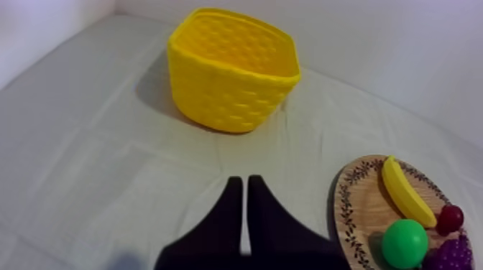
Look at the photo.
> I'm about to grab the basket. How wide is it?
I'd say 17.3 cm.
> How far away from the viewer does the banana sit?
The depth is 37.0 cm.
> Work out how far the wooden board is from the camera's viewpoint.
That's 37.7 cm.
